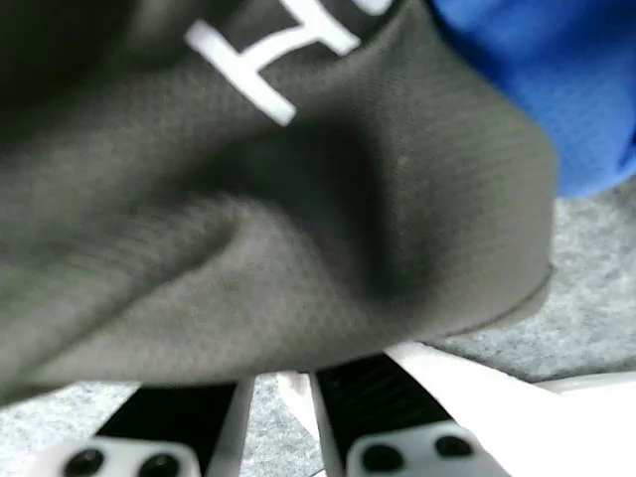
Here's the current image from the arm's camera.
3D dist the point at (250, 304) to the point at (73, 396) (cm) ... 10
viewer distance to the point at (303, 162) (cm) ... 7
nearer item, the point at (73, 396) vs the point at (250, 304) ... point at (250, 304)
